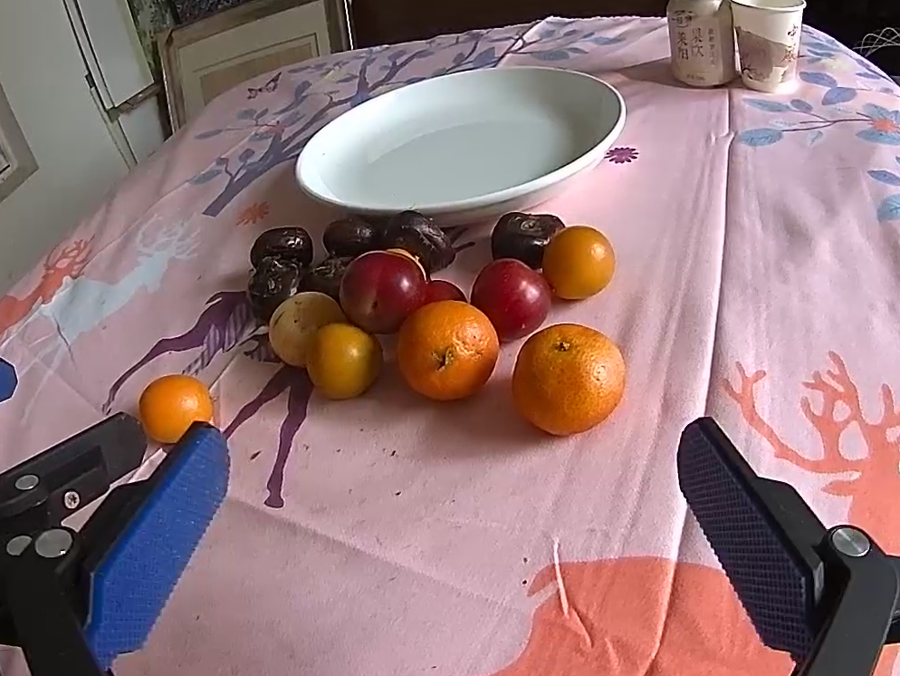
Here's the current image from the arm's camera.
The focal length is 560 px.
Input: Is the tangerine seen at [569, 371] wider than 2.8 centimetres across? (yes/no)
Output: Yes.
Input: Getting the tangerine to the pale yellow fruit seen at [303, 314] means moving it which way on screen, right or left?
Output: Left.
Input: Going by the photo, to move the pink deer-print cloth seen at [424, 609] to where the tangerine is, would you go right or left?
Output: Right.
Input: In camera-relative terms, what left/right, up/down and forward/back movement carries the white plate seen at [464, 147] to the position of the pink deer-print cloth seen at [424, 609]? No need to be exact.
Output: Left: 2 centimetres, down: 22 centimetres, back: 28 centimetres.
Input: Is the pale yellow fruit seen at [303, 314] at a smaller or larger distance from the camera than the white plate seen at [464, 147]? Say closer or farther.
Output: Closer.
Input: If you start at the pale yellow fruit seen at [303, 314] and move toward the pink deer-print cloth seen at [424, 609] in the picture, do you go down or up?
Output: Down.
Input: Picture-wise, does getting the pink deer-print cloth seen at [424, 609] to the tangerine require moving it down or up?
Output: Up.
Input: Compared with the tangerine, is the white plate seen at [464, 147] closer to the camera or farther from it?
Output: Farther.
